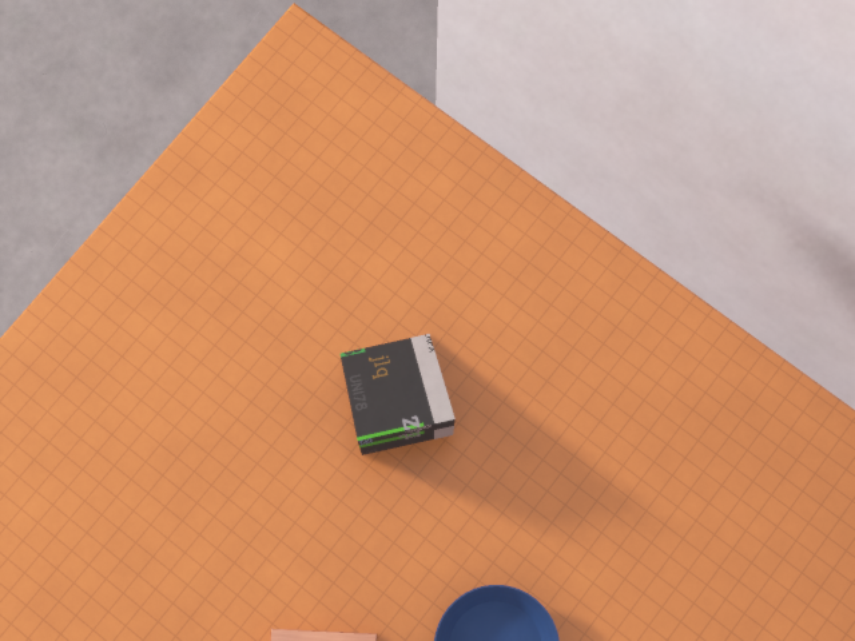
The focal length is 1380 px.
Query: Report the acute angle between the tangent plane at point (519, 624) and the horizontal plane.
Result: 0°
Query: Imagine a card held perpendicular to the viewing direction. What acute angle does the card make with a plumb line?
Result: 76°
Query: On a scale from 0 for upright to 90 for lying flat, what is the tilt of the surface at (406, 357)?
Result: 49°
